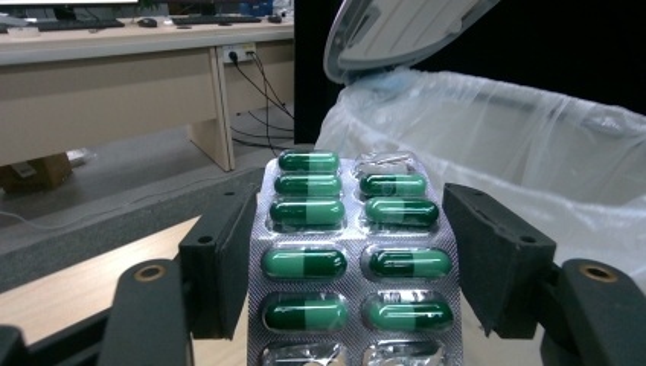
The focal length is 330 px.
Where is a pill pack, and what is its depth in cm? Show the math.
Location: (355, 290)
Endpoints: (250, 257), (456, 257)
Span in the image = 456 - 250 = 206 px
Real span ≈ 5.4 cm
Distance from the camera = focal length * real span / span in the image = 330 * 5.4 / 206 = 8.7 cm
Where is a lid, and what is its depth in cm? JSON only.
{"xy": [386, 32], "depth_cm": 23.6}
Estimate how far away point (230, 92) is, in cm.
158.2
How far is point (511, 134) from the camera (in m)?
0.302
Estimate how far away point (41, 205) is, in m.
1.470
